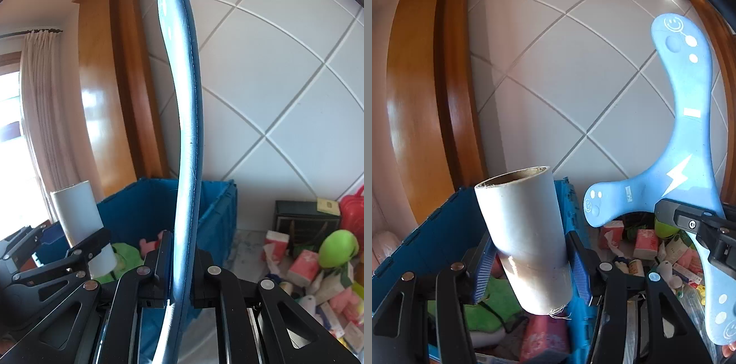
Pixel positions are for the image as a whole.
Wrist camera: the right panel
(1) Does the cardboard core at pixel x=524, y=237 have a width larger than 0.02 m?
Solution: yes
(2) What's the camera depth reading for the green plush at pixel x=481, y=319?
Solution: The camera is 0.237 m from the green plush at pixel x=481, y=319.
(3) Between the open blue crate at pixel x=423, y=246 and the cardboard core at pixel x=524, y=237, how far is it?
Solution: The distance is about 0.409 m.
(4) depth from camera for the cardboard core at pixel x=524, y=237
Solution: Roughly 0.086 m.
